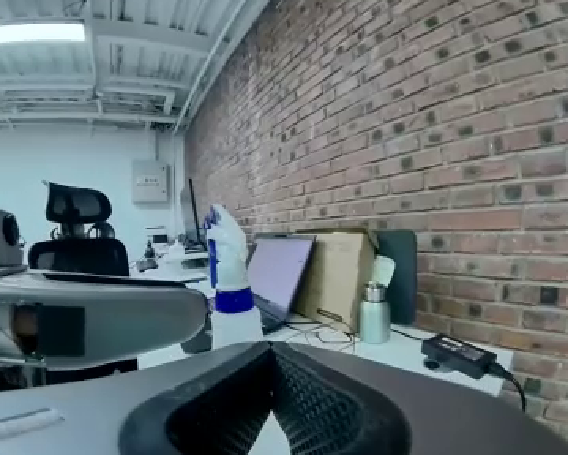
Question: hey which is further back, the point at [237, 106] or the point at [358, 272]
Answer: the point at [237, 106]

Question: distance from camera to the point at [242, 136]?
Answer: 1.50m

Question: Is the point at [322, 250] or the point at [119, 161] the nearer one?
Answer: the point at [322, 250]

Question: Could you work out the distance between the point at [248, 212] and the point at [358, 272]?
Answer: 1.03m

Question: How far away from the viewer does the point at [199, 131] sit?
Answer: 2.33m

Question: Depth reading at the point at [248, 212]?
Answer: 1.46m

